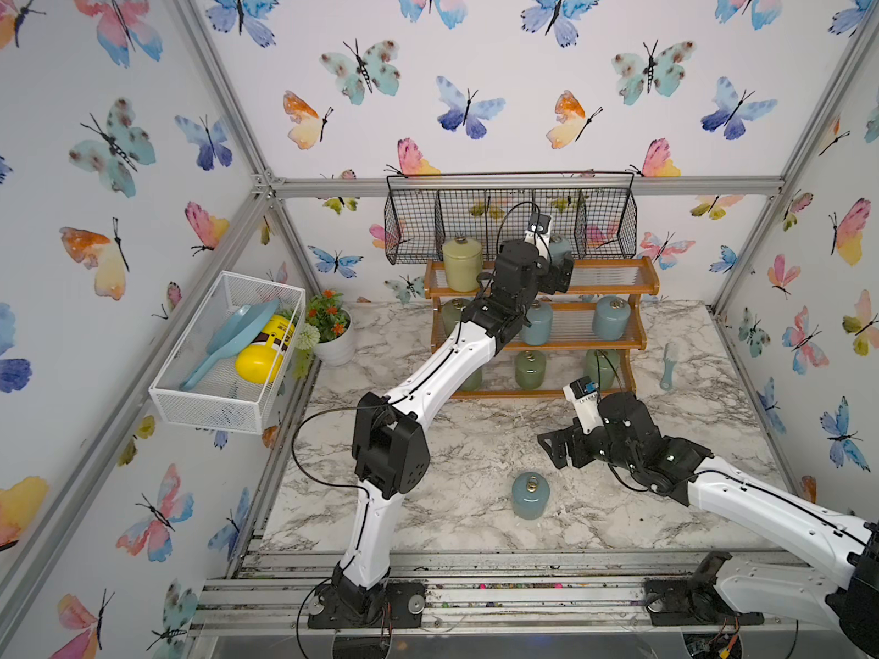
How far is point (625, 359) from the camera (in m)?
1.065
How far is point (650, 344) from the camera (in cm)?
115.5
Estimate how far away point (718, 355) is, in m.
1.131
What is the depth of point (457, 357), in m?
0.587
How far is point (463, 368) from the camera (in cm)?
58.8
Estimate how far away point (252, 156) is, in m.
0.883
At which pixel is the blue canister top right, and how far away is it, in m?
(530, 492), 0.805 m
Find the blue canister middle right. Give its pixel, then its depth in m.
(610, 316), 0.916 m
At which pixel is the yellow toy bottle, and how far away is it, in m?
(262, 359), 0.710 m
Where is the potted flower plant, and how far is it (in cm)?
(327, 334), 103.3 cm
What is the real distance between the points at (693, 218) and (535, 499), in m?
0.780
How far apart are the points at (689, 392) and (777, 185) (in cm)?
51.7
